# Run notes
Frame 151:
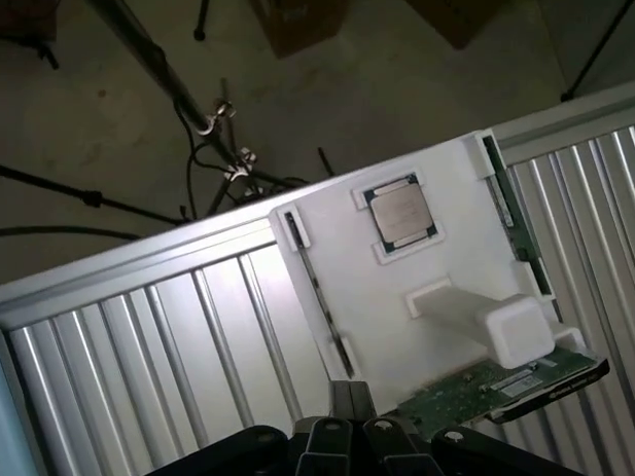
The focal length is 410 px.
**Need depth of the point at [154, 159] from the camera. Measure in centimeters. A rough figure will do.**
About 115 cm from the camera.

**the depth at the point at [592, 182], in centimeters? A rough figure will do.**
Roughly 35 cm from the viewpoint.

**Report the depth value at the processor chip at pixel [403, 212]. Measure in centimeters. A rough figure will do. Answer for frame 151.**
It's roughly 32 cm from the lens.

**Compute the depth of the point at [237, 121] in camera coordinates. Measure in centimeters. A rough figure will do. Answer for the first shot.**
About 117 cm.

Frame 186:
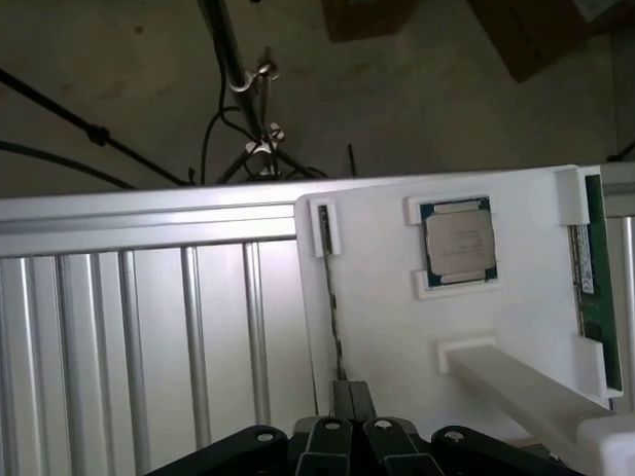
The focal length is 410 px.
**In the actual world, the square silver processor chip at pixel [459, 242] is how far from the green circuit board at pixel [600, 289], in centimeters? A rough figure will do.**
Looks like 9 cm.

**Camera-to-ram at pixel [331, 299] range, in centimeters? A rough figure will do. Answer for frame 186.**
It's 25 cm away.

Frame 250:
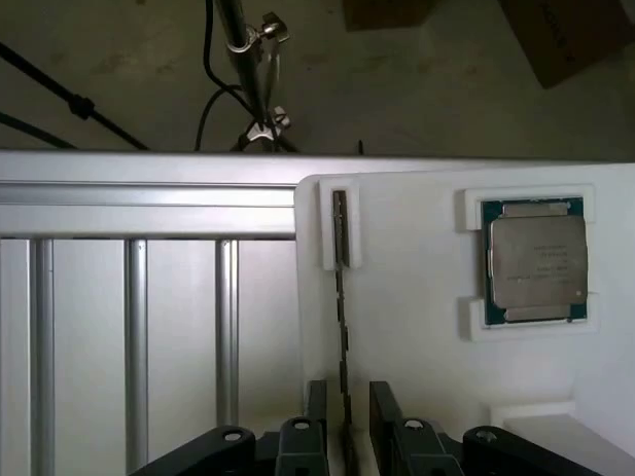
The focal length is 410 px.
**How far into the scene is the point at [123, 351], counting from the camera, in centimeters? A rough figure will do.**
Depth: 18 cm.

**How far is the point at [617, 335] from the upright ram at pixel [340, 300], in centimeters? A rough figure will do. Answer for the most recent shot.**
Somewhere around 13 cm.

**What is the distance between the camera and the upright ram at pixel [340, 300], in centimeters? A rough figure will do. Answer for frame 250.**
Looks like 17 cm.

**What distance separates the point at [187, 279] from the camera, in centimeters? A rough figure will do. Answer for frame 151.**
Depth: 33 cm.

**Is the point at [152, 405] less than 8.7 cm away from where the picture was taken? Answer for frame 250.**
no

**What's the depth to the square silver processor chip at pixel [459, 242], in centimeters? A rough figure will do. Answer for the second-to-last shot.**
It's roughly 25 cm from the lens.

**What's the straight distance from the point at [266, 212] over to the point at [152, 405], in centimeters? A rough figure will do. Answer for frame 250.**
Close to 10 cm.

